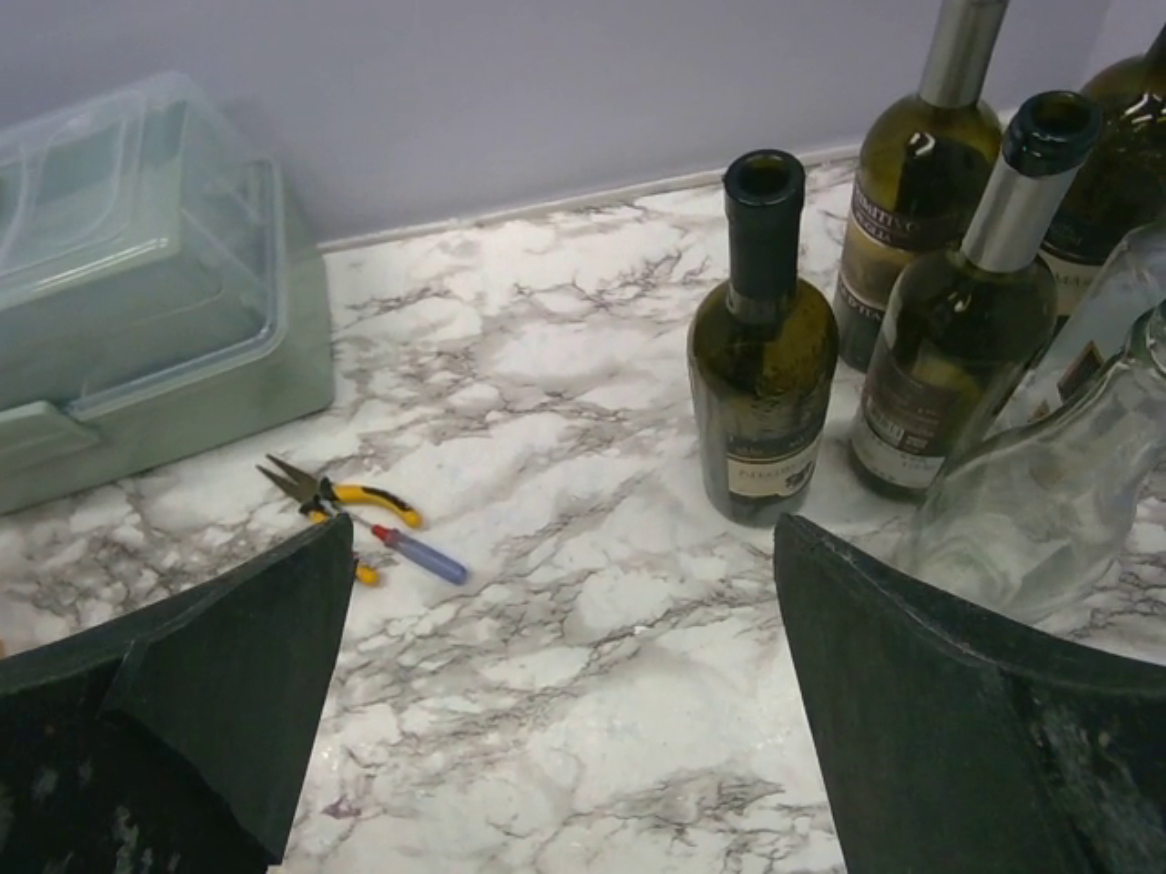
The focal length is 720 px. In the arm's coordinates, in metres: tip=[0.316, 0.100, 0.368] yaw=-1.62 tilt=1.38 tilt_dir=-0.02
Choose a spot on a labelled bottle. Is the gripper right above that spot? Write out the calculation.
Labelled bottle: pixel (970, 319)
Going straight down, the gripper lands at: (691, 735)
Offset right in the picture ≈ 0.154 m
Offset up in the picture ≈ 0.147 m
Picture right, in the arm's axes = (cos(yaw), sin(yaw)) = (cos(-1.62), sin(-1.62)) = (-0.049, -0.999)
Picture up, in the arm's axes = (-sin(yaw), cos(yaw)) = (0.999, -0.049)
Move = offset right × picture right + offset up × picture up = 0.154 × (-0.049, -0.999) + 0.147 × (0.999, -0.049) = (0.139, -0.161) m
Goal = tip + move = (0.316, 0.100) + (0.139, -0.161) = (0.455, -0.061) m
Length of the move = √(0.139² + (-0.161)²) = 0.213 m
Lined up (within 0.02 m)? 0.213 ≥ 0.02, so no
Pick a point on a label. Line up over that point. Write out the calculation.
Label: pixel (897, 437)
Going straight down, the gripper lands at: (691, 735)
Offset right in the picture ≈ 0.139 m
Offset up in the picture ≈ 0.145 m
Picture right, in the arm's axes = (cos(yaw), sin(yaw)) = (cos(-1.62), sin(-1.62)) = (-0.049, -0.999)
Picture up, in the arm's axes = (-sin(yaw), cos(yaw)) = (0.999, -0.049)
Move = offset right × picture right + offset up × picture up = 0.139 × (-0.049, -0.999) + 0.145 × (0.999, -0.049) = (0.138, -0.146) m
Goal = tip + move = (0.316, 0.100) + (0.138, -0.146) = (0.454, -0.046) m
Length of the move = √(0.138² + (-0.146)²) = 0.201 m
Already lined up (within 0.02 m)? 0.201 ≥ 0.02, so no
